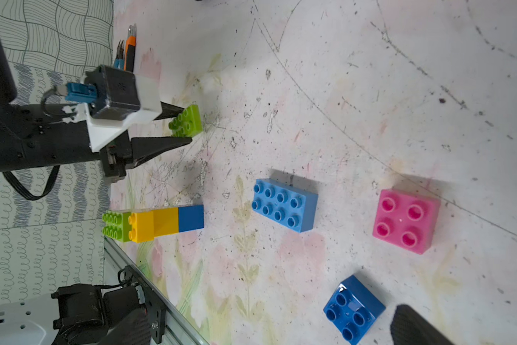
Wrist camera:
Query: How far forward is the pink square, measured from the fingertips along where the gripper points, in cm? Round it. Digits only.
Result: 7
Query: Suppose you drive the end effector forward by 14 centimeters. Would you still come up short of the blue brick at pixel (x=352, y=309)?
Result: no
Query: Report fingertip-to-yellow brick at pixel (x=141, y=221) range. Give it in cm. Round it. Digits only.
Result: 24
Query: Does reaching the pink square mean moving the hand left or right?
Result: right
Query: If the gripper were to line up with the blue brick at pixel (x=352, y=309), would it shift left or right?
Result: right
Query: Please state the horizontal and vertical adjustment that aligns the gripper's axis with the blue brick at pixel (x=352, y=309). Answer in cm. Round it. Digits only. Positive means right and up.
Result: (6, -8)
